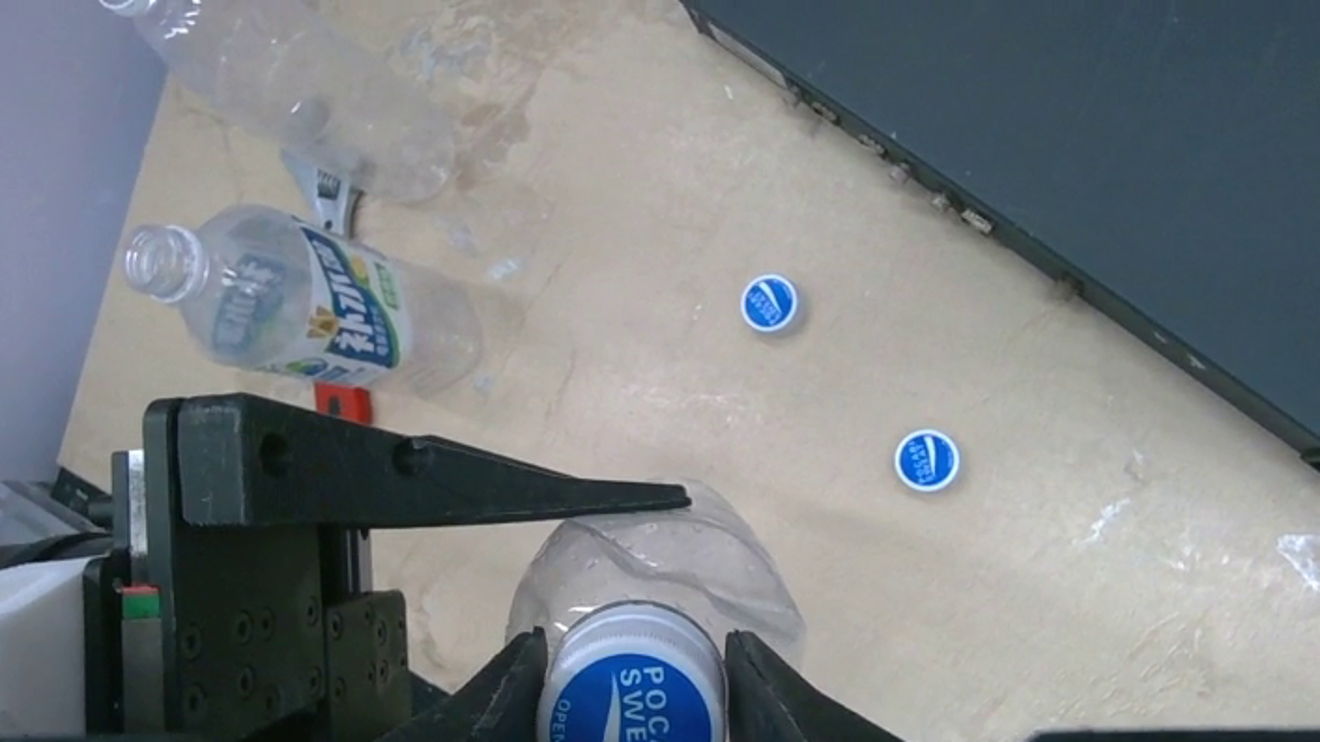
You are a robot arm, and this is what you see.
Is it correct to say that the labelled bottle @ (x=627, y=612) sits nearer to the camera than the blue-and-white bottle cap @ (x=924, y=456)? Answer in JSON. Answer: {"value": "yes"}
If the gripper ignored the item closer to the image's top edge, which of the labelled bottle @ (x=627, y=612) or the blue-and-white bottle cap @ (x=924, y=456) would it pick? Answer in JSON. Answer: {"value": "the labelled bottle"}
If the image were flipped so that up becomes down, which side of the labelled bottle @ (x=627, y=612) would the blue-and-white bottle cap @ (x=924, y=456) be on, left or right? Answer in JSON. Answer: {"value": "right"}
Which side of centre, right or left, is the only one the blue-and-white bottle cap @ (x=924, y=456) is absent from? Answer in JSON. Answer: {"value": "left"}
